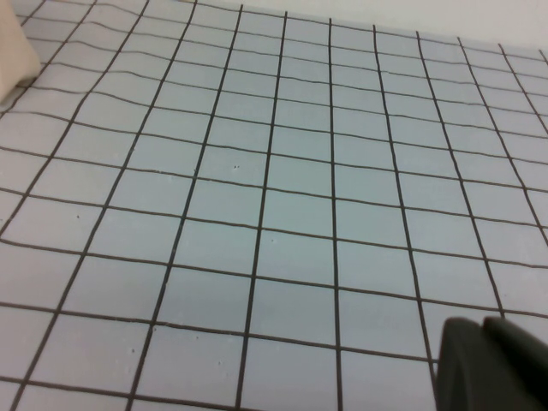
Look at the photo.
- camera distance: point (520, 316) less than point (62, 316)?
- no
- Where along the depth axis is point (380, 274), counting from the camera? In millimeters, please.
- About 384 millimetres from the camera.
- Point (14, 173) to point (62, 316), how far? In millimeters, please.
- About 146 millimetres apart.
